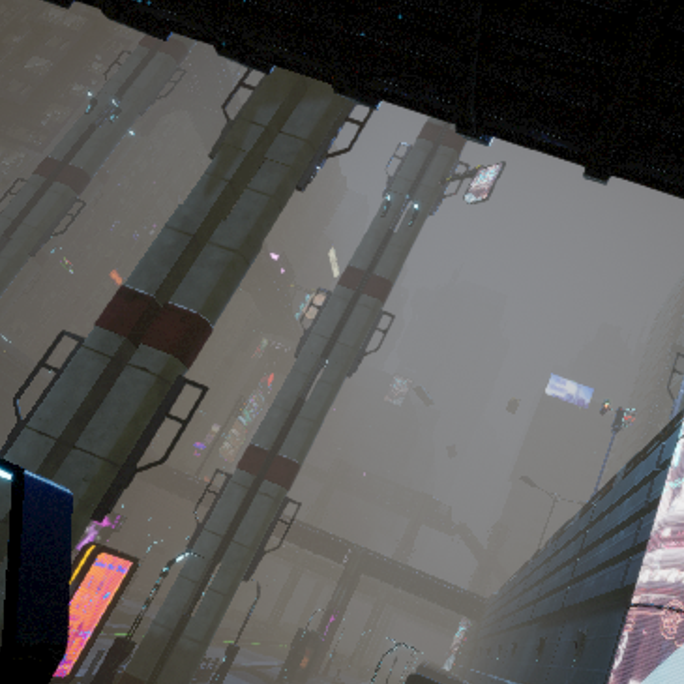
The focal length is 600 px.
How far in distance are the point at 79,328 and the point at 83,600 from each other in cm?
3556

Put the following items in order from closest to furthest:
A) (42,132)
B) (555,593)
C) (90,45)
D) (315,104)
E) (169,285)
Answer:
(169,285), (315,104), (555,593), (42,132), (90,45)

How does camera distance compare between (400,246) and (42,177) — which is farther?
(42,177)

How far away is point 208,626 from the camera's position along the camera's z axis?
822 inches

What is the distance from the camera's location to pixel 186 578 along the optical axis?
21.9 m

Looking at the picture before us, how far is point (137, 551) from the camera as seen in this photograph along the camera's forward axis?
70135 millimetres

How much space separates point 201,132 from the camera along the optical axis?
64874mm

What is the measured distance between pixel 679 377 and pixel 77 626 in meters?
59.3

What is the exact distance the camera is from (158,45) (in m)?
35.4

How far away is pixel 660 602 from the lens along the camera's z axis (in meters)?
9.07

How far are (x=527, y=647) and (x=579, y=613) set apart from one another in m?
7.57

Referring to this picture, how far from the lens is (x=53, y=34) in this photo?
66149 mm

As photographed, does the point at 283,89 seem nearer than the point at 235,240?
No

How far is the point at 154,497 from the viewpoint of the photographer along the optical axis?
71.9 meters

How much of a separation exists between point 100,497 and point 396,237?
61.5 feet

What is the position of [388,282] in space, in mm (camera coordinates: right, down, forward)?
(2224, -2448, 26951)

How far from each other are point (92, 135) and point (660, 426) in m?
63.5

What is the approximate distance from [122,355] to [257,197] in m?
4.86

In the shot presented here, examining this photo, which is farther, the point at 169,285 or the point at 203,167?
the point at 203,167

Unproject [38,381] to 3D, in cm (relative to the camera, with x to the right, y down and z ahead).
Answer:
(-2338, 370, 5223)

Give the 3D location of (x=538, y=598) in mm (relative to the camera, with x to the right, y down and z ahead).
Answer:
(7824, 10233, 21757)

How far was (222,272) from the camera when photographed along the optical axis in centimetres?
1463

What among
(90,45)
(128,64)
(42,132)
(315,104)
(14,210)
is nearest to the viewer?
(315,104)
